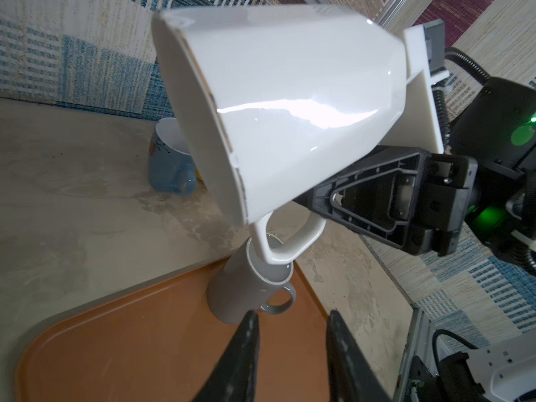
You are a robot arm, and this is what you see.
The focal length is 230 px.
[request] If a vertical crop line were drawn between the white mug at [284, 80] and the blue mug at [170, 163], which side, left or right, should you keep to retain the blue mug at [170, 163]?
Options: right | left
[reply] left
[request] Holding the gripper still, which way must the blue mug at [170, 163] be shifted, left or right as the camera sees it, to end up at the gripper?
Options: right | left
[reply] right
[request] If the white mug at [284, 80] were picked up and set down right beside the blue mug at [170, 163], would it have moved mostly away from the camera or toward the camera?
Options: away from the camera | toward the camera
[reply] away from the camera
